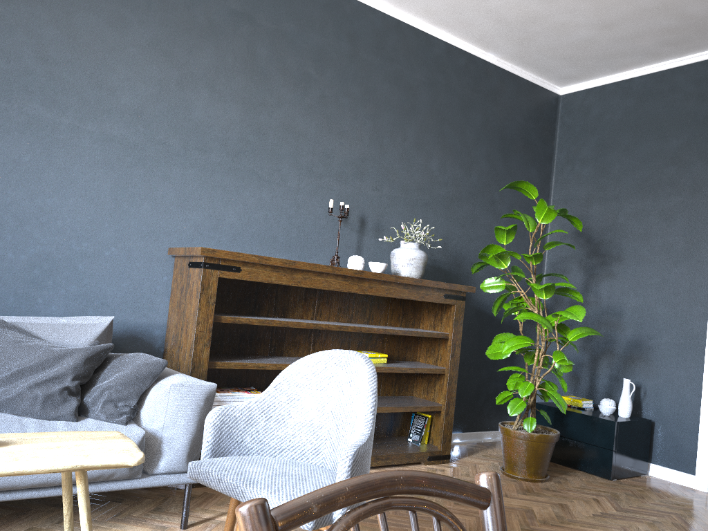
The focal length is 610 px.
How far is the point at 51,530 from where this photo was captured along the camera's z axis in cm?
233

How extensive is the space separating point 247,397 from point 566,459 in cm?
239

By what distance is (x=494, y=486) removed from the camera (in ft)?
2.25

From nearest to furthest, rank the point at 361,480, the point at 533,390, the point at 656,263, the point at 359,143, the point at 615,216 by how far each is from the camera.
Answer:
the point at 361,480 → the point at 533,390 → the point at 359,143 → the point at 656,263 → the point at 615,216

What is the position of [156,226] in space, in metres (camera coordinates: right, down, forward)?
(-1.05, -0.26, 3.27)

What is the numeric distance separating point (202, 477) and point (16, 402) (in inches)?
34.0

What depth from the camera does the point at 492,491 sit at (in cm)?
68

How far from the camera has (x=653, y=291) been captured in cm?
445

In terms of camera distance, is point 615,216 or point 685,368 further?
point 615,216

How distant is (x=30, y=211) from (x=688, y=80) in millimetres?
4360

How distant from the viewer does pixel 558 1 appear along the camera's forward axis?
3851 millimetres

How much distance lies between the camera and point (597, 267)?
15.8ft

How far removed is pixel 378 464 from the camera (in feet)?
12.0

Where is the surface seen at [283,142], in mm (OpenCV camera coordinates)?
(-429, -802, 3708)

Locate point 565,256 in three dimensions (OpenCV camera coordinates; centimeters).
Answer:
(175, -16, 507)

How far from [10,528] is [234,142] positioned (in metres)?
2.19

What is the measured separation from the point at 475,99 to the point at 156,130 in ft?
8.19

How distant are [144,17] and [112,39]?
0.22 metres

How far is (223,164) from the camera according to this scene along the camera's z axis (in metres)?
3.49

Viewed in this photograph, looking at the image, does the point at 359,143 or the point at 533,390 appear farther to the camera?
the point at 359,143

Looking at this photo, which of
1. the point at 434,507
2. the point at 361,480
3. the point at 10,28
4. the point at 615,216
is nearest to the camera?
the point at 361,480

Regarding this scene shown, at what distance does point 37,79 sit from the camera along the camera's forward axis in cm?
292

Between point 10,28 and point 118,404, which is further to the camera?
point 10,28
